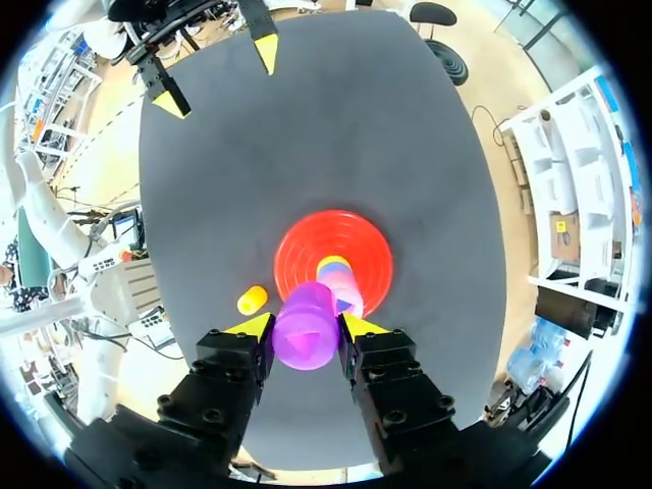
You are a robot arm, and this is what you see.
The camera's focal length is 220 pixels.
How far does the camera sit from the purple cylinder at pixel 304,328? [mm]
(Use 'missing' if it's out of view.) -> ~83 mm
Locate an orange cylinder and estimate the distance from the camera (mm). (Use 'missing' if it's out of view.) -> 252,300, 278 mm
